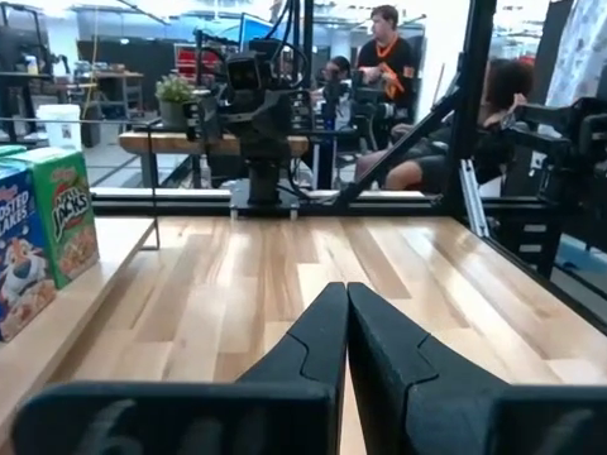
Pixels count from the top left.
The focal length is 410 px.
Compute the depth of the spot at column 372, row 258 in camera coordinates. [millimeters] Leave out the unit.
600
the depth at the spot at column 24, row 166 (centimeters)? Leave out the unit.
34.4
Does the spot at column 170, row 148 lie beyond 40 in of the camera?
yes
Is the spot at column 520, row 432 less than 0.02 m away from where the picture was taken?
no
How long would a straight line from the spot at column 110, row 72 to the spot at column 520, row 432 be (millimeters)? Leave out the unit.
5159
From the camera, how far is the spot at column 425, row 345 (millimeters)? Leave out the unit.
70
